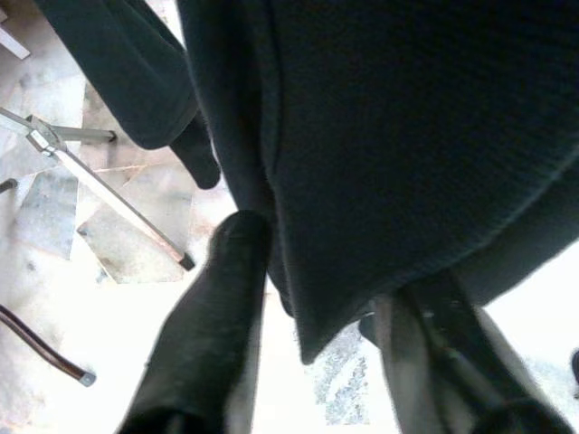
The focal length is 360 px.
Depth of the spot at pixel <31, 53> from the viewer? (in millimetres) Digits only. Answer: 1134
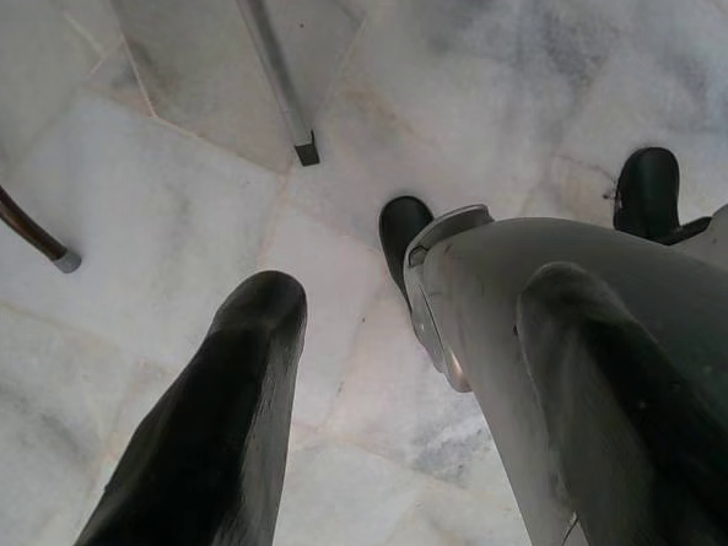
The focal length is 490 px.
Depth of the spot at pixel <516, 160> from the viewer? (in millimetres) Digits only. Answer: 573
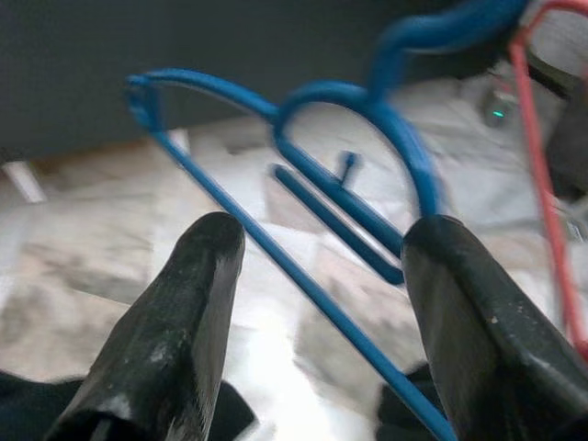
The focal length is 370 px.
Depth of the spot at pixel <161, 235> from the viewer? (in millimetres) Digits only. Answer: 936
